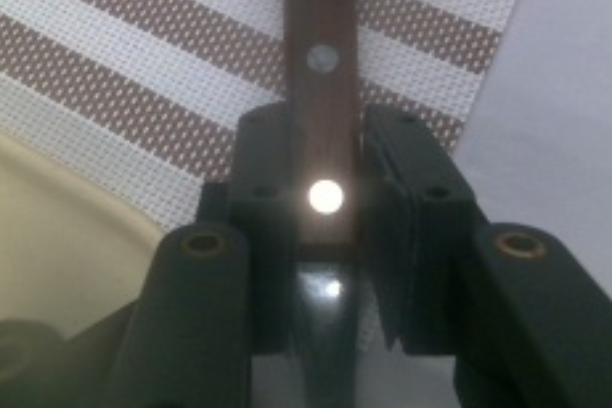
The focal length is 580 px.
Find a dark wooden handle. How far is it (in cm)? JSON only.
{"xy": [319, 19], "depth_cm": 9.7}
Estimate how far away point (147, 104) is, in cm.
11.6
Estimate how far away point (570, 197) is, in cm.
10.9
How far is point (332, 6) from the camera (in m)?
0.10
